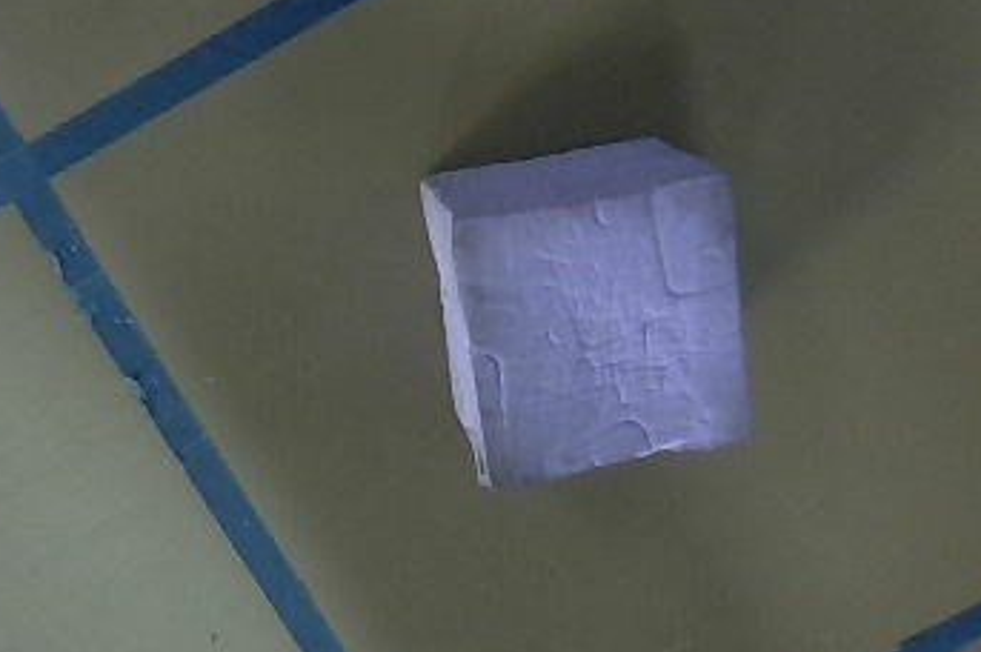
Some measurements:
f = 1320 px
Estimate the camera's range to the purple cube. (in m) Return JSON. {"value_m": 0.274}
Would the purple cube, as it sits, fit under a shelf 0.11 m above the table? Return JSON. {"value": true}
